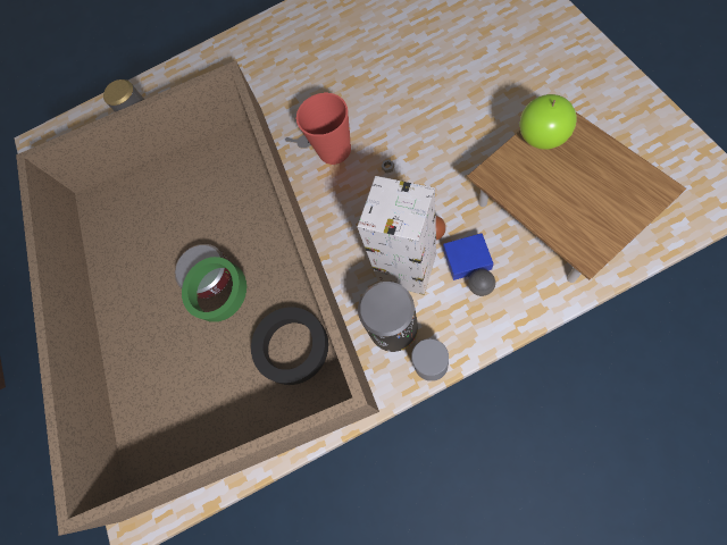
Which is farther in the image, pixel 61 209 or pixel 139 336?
pixel 61 209

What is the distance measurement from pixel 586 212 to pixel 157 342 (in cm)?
67.4

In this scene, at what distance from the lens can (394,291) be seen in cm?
61.9

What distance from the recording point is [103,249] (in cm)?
84.2

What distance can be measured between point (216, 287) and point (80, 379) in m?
0.23

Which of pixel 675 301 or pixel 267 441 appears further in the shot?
pixel 675 301

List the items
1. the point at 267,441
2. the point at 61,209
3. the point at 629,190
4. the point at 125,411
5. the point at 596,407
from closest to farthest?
the point at 267,441
the point at 629,190
the point at 125,411
the point at 61,209
the point at 596,407

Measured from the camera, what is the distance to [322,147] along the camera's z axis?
773 mm

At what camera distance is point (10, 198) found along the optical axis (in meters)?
1.89

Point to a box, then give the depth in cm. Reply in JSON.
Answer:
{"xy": [467, 256], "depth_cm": 70.8}

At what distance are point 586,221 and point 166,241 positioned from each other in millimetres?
672

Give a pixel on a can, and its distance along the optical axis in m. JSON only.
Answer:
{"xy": [389, 316], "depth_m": 0.608}

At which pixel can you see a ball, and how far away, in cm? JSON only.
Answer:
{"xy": [482, 282], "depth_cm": 67.8}

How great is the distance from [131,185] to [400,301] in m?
0.58

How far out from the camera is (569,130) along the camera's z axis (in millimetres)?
641

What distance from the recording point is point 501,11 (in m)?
0.90

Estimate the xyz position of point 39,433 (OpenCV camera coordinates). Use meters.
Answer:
(-1.041, 0.516, 1.524)

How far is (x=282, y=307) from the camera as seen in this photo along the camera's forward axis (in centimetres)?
75.1

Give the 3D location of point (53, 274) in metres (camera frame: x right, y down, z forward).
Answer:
(-0.481, 0.003, 0.737)

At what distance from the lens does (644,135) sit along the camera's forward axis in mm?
762
